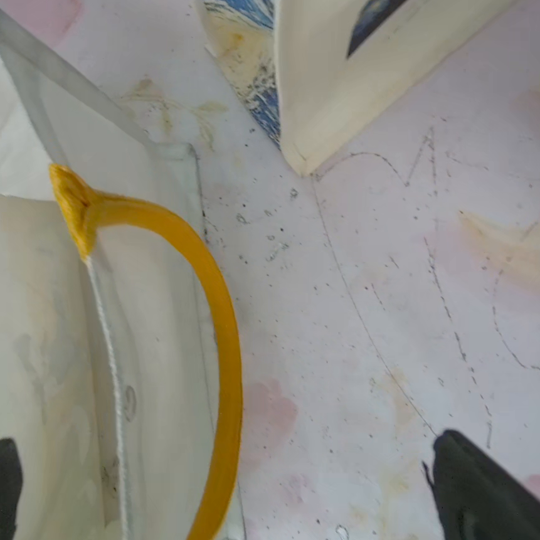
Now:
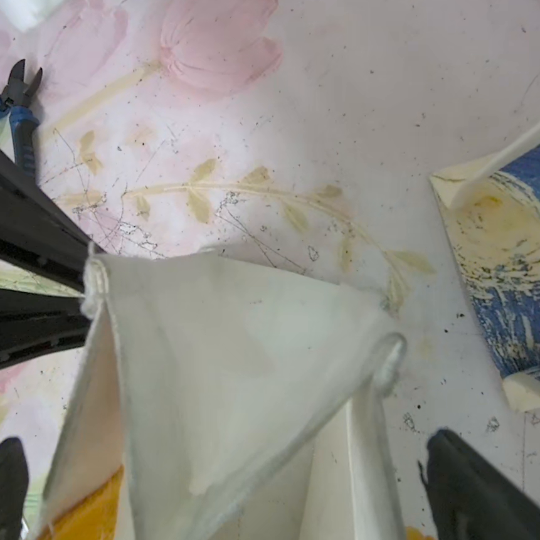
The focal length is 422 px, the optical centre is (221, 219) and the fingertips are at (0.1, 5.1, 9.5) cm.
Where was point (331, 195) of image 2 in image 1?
[145, 87]
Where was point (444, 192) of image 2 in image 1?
[214, 50]
